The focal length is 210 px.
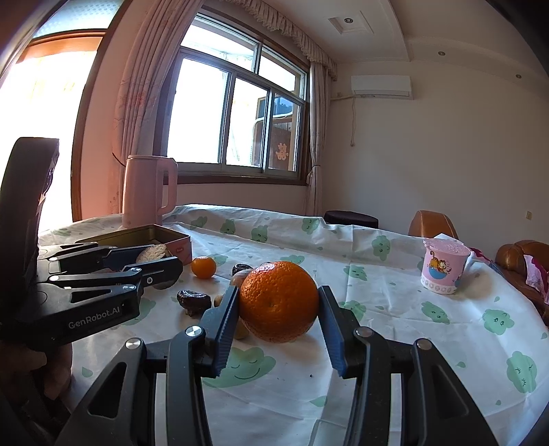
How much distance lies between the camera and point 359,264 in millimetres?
410

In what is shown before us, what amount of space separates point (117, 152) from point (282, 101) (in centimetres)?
185.8

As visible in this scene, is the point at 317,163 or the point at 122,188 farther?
the point at 317,163

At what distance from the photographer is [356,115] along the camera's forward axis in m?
2.245

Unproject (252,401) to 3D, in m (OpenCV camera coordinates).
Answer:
(-0.019, 0.126, 0.123)

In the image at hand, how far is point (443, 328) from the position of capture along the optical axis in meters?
0.199

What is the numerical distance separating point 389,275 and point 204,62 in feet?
6.054

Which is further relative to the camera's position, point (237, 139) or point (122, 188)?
point (237, 139)

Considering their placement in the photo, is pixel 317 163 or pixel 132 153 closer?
pixel 132 153

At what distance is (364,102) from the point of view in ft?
7.012

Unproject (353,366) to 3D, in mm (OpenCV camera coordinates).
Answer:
(27, 45, 60)

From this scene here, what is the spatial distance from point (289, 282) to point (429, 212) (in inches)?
62.57

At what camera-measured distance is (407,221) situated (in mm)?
2125

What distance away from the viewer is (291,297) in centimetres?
10.1

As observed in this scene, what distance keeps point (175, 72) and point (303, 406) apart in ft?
5.529

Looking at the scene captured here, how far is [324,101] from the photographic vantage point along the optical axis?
7.178 ft

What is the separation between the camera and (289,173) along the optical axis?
2344 mm
